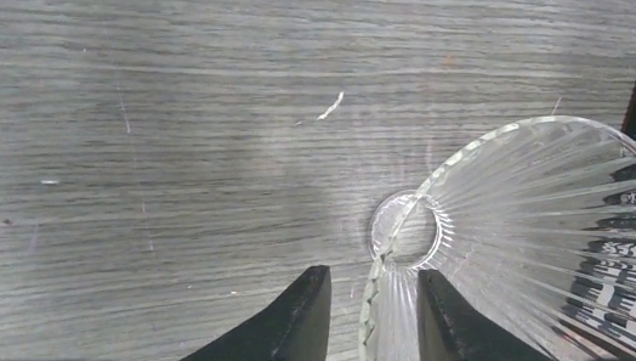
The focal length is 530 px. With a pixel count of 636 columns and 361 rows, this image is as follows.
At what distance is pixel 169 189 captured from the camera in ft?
0.561

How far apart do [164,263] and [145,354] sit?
0.031 metres

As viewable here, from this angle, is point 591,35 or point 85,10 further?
point 591,35

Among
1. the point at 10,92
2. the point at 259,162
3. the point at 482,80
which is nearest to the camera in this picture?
the point at 10,92

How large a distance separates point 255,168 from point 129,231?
0.142ft

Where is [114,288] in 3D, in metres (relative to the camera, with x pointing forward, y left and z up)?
(0.170, 0.063, -0.034)

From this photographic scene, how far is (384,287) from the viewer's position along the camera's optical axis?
18.8 cm

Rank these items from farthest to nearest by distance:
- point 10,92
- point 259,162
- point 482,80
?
point 482,80
point 259,162
point 10,92

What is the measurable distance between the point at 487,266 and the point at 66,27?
0.167m

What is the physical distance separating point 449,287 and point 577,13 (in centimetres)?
14.7

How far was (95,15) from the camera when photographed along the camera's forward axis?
159 millimetres

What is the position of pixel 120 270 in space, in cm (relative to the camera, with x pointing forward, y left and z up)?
(17.0, 6.1, -2.8)

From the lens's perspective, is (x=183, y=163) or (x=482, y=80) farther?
(x=482, y=80)

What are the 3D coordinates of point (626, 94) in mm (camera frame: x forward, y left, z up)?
(220, -137, 39)

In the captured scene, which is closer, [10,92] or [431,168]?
[10,92]

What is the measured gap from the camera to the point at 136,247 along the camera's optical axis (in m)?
0.171

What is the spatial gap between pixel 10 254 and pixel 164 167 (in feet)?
0.162

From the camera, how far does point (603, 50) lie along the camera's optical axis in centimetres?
21.3

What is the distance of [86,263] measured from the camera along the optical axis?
0.167 m

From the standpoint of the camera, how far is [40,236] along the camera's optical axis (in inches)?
6.40

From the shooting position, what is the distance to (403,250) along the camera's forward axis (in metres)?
0.198

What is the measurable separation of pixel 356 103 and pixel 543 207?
0.275ft

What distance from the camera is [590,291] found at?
0.207 m
